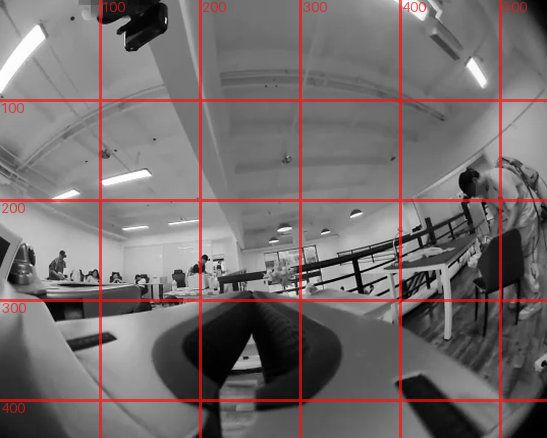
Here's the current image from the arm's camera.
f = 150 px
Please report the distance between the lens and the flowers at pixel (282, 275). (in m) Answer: 1.08 metres
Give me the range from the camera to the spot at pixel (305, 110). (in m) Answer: 2.59 metres
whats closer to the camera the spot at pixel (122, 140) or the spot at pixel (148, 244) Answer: the spot at pixel (122, 140)
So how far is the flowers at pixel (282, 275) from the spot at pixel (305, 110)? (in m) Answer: 2.93 metres
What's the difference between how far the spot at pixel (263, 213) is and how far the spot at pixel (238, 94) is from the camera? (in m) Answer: 4.51 metres
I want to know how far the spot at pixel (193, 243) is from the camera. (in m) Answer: 5.80 metres
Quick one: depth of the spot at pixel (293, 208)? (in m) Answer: 6.77 metres
